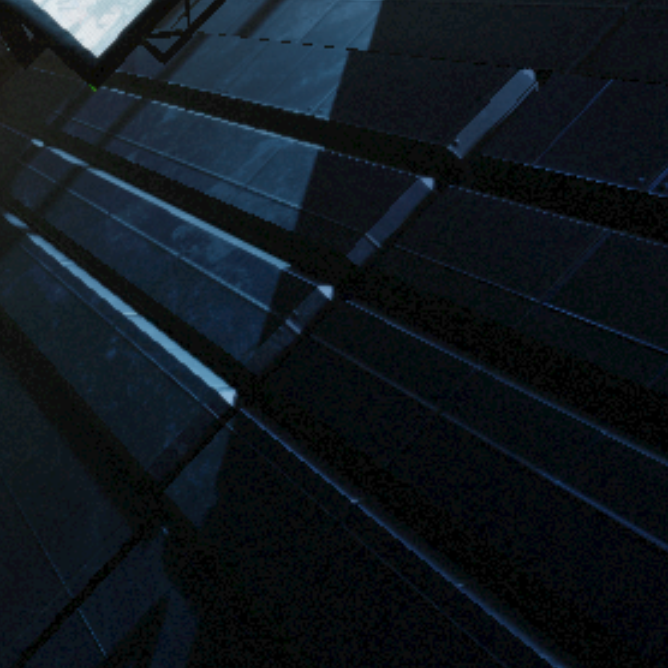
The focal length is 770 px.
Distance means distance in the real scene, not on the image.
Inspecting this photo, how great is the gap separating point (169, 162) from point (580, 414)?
4893mm

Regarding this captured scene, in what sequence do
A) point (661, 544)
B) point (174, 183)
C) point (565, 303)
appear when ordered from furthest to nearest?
point (174, 183) > point (565, 303) > point (661, 544)

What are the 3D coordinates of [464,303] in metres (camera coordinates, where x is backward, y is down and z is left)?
(-4.36, -0.11, -0.68)

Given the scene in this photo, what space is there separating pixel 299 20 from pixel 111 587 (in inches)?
235

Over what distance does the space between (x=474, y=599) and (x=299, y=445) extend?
1.48 metres

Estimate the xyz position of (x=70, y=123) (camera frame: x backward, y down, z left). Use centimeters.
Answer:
(-925, -232, 308)

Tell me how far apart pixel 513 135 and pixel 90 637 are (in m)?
3.98

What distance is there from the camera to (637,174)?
14.4 ft

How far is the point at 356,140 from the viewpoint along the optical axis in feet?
19.9

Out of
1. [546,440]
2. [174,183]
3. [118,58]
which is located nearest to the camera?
[546,440]

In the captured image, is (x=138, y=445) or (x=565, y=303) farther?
(x=138, y=445)

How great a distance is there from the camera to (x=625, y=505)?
10.4 ft

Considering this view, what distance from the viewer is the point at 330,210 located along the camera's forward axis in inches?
218

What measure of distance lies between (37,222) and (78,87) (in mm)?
2440

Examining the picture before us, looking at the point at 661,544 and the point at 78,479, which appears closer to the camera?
the point at 661,544

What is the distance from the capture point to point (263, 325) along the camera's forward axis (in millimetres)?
5095

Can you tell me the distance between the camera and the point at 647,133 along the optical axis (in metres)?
4.54

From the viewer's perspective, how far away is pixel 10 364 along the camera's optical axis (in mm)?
6938

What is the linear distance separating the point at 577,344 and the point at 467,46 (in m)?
3.34

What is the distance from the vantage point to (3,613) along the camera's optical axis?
189 inches

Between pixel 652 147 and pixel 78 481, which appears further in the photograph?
pixel 78 481

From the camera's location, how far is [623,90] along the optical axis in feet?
15.9

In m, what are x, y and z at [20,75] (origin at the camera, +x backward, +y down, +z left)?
(-11.52, -3.56, 4.54)
